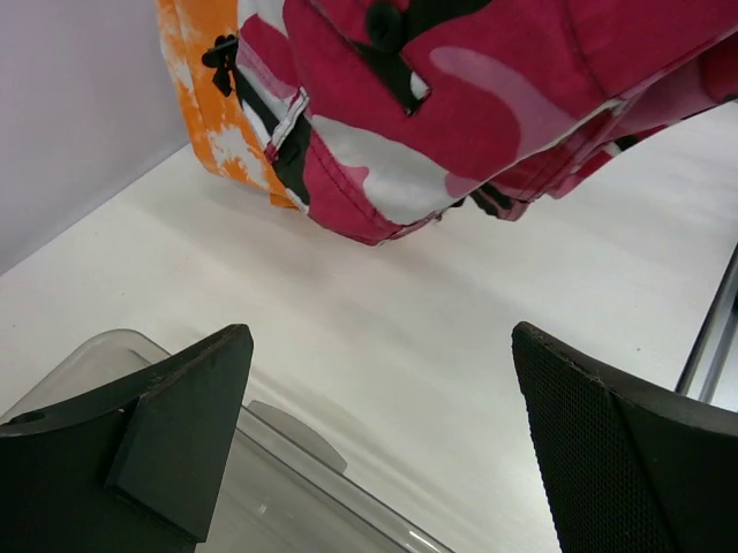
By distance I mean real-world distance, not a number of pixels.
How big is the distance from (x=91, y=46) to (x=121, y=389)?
2.050 feet

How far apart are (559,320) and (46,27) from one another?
2.131 ft

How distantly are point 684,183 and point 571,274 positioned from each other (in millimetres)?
214

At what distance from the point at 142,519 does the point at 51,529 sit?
0.071ft

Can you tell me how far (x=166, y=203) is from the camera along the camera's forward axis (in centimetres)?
60.9

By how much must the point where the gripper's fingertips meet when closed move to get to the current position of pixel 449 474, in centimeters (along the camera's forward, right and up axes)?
(23.1, 6.2, -14.8)

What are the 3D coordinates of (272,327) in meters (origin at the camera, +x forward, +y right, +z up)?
(0.480, -0.109, -0.054)

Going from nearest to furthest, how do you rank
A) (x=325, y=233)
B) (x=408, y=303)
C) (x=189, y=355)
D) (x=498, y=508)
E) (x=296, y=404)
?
(x=189, y=355) → (x=498, y=508) → (x=296, y=404) → (x=408, y=303) → (x=325, y=233)

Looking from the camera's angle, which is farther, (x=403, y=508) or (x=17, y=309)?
(x=17, y=309)

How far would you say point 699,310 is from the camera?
44.9cm

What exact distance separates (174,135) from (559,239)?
1.901 ft

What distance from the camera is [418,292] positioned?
0.491m

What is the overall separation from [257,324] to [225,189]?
0.754ft

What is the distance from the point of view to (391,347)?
455mm

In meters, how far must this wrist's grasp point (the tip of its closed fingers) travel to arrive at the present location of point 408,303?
0.336

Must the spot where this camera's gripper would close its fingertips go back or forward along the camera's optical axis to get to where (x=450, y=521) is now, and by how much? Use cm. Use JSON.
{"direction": "forward", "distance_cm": 21.1}

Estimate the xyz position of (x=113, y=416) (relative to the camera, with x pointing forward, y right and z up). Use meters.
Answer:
(0.077, -0.045, -0.024)

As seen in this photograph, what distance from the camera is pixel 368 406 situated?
421 millimetres

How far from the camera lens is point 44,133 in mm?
549

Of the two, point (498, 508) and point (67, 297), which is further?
point (67, 297)

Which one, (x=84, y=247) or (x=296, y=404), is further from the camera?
(x=84, y=247)

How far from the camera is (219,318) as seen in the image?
492 mm

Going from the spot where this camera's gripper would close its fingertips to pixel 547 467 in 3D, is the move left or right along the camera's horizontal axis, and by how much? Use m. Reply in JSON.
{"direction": "right", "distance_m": 0.045}

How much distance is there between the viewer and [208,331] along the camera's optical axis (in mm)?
481

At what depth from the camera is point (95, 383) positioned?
388 mm

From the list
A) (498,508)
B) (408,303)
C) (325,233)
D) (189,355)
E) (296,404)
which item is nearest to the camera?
(189,355)

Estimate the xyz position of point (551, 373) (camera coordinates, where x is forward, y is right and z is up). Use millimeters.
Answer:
(114, 45, -25)
